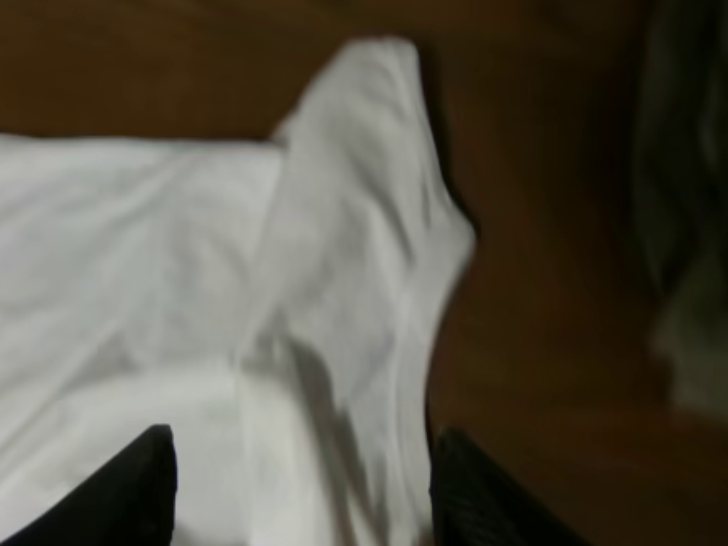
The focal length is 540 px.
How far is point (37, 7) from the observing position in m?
0.370

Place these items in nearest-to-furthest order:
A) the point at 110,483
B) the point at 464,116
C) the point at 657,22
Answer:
the point at 110,483, the point at 657,22, the point at 464,116

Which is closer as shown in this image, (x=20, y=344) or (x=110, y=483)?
(x=110, y=483)

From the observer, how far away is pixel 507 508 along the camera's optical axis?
69mm

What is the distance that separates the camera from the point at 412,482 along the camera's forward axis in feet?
1.010

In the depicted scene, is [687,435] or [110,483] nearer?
[110,483]

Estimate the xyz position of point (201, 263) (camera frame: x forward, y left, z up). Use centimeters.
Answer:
(33.4, 10.4, 0.6)

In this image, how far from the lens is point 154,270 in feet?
1.100

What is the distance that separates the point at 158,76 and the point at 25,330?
0.194m

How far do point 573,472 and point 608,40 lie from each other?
24.9 centimetres

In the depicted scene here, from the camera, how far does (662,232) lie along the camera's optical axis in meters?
0.263

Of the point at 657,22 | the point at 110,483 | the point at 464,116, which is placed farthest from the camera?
the point at 464,116

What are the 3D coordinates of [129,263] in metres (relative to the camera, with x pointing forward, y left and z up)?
(0.337, 0.154, 0.006)

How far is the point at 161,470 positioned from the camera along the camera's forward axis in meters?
0.083

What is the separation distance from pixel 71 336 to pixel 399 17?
0.297 meters

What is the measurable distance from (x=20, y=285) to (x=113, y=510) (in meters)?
0.346

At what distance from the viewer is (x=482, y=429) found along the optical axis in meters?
0.309

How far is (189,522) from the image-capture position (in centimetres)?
31.2

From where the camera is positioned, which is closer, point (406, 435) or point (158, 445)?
point (158, 445)

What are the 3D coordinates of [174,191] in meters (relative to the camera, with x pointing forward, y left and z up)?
(0.342, 0.125, 0.054)

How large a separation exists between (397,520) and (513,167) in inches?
8.41

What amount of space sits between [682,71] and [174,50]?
0.299 meters

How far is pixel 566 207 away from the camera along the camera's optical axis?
1.056 feet
